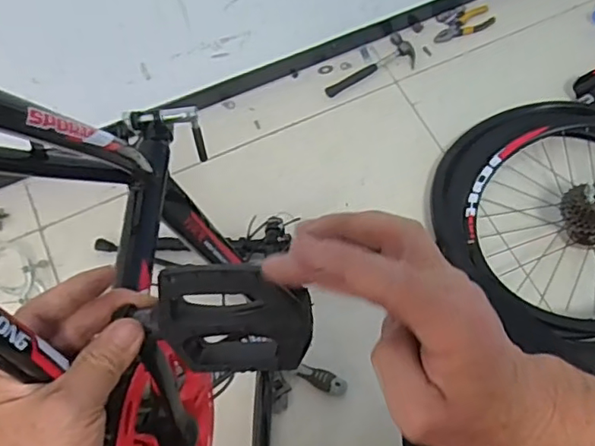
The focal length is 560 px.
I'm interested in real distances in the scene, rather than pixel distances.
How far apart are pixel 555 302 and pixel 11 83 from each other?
1.00m

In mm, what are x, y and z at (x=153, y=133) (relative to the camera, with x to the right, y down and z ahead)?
(-134, -85, 572)

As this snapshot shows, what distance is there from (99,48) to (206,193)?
0.31m

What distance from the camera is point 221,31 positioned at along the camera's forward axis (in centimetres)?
111.2

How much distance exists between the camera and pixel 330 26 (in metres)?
1.21

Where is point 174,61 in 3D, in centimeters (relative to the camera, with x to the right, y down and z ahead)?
(-22.7, -30.5, 113.6)

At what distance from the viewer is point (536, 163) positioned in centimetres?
111.6

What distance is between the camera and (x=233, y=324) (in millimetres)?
333

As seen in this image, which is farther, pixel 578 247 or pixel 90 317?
pixel 578 247

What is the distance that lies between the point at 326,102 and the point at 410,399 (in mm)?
1049

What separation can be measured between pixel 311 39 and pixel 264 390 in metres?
0.74

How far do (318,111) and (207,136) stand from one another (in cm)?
24.0

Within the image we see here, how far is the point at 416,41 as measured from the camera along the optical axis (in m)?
1.29

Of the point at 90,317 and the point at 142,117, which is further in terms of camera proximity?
the point at 142,117

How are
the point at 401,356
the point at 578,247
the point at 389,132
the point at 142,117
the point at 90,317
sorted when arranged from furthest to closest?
the point at 389,132 → the point at 578,247 → the point at 142,117 → the point at 90,317 → the point at 401,356

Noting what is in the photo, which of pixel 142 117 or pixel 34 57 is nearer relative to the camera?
pixel 142 117

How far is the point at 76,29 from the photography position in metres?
1.01

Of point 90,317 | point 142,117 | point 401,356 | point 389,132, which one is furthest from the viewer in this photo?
point 389,132

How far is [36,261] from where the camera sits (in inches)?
43.83

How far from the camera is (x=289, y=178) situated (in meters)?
1.17

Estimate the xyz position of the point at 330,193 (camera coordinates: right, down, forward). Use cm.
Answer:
(7.2, -5.8, 114.4)

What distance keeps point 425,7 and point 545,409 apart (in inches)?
46.80

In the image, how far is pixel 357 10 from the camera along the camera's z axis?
121.6 cm
